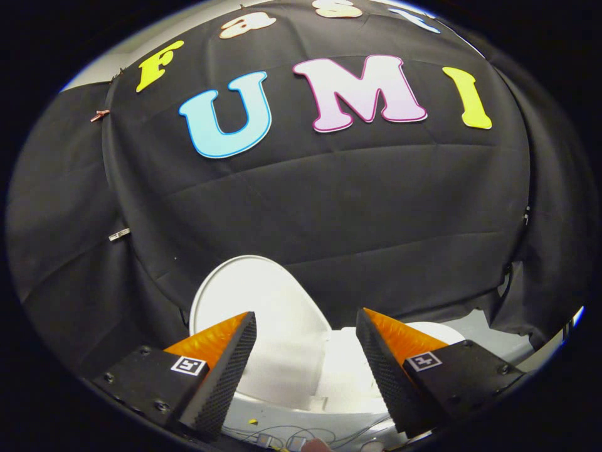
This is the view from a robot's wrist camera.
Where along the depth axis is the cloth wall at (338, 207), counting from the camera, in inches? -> 24.6
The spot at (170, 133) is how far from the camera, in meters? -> 0.560
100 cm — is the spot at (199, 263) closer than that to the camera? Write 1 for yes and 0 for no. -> 1
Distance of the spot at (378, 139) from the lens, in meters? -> 0.515
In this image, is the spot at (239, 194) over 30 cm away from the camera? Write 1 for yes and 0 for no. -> 1
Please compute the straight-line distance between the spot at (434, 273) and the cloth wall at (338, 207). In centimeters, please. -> 51.2
